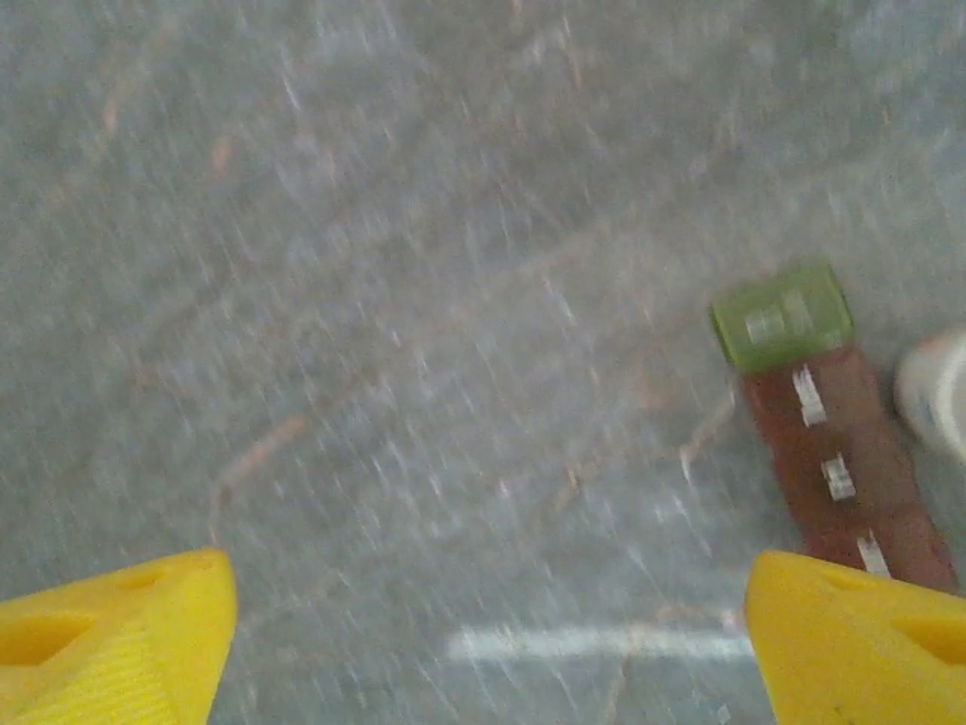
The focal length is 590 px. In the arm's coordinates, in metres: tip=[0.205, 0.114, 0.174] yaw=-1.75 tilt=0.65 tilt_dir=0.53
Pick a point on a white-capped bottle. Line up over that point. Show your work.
White-capped bottle: pixel (936, 396)
Going straight down, the gripper lands at: (670, 453)
Error right in the picture ≈ 0.086 m
Error up in the picture ≈ 0.025 m
Picture right, in the arm's axes = (cos(yaw), sin(yaw)) = (cos(-1.75), sin(-1.75)) = (-0.178, -0.984)
Picture up, in the arm's axes = (-sin(yaw), cos(yaw)) = (0.984, -0.178)
Move = error right × picture right + error up × picture up = 0.086 × (-0.178, -0.984) + 0.025 × (0.984, -0.178) = (0.009, -0.089) m
New position = tip + move = (0.205, 0.114) + (0.009, -0.089) = (0.214, 0.025) m
Distance to move = √(0.009² + (-0.089)²) = 0.089 m
Lined up before moving (within 0.02 m)? 0.089 ≥ 0.02, so no
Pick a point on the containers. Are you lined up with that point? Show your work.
Containers: pixel (829, 431)
Going straight down, the gripper lands at: (670, 453)
Error right in the picture ≈ 0.056 m
Error up in the picture ≈ 0.013 m
Picture right, in the arm's axes = (cos(yaw), sin(yaw)) = (cos(-1.75), sin(-1.75)) = (-0.178, -0.984)
Picture up, in the arm's axes = (-sin(yaw), cos(yaw)) = (0.984, -0.178)
Move = error right × picture right + error up × picture up = 0.056 × (-0.178, -0.984) + 0.013 × (0.984, -0.178) = (0.003, -0.057) m
New position = tip + move = (0.205, 0.114) + (0.003, -0.057) = (0.208, 0.057) m
Distance to move = √(0.003² + (-0.057)²) = 0.057 m
Lined up (within 0.02 m)? 0.057 ≥ 0.02, so no
